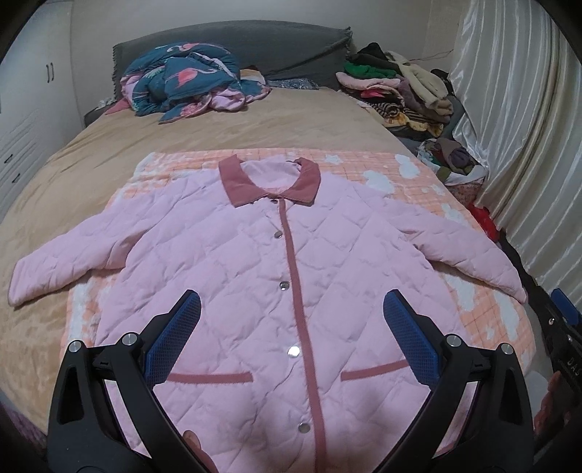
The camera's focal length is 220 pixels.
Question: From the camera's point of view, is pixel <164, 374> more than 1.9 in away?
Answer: yep

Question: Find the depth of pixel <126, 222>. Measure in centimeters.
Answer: The depth is 35.4 cm.

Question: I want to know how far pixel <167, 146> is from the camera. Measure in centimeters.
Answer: Close to 67.2 cm.

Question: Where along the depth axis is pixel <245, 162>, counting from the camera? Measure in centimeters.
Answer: Close to 52.1 cm.

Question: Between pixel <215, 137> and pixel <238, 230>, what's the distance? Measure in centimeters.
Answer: It comes to 51.6 cm.

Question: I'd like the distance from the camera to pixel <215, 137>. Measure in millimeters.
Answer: 727 mm, roughly.

